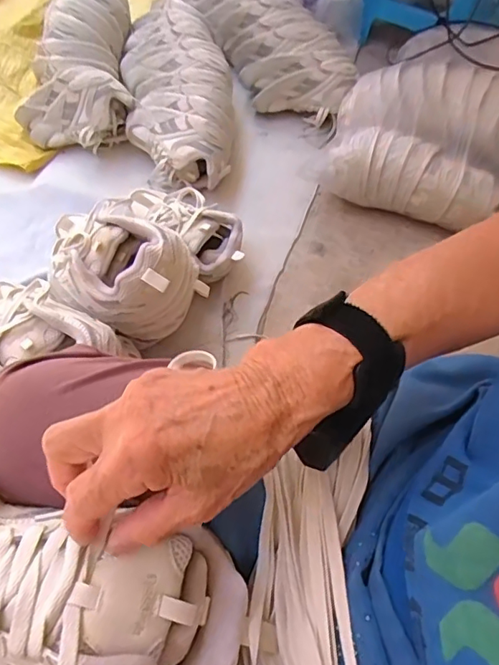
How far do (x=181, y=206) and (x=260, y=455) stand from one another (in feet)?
2.146

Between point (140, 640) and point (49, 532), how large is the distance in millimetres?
73

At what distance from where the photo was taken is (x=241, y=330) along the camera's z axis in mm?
869

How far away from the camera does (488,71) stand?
3.261ft

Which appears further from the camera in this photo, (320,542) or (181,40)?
(181,40)

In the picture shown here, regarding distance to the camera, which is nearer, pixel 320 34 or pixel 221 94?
pixel 221 94

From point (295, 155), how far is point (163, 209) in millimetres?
386

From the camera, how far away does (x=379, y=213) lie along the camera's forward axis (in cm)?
100.0

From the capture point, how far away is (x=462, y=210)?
36.93 inches

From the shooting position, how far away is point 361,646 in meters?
0.284

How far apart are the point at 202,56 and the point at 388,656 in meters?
1.057

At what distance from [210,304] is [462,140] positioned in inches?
22.23

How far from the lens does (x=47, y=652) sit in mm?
255

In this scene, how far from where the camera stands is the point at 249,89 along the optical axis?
116.4 centimetres

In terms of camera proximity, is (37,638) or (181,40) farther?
(181,40)

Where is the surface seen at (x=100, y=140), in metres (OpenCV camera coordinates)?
(-0.297, -0.382, 1.033)

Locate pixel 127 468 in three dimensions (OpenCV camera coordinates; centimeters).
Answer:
(-5.4, 6.0, 23.1)

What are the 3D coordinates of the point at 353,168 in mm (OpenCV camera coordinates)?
(184, -294, 936)

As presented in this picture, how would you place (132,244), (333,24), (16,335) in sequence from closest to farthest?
(16,335) → (132,244) → (333,24)

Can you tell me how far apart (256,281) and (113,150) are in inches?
17.33

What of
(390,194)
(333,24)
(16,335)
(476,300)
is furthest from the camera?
(333,24)

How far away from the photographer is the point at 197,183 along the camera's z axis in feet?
3.294

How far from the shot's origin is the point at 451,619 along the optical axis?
25.3cm
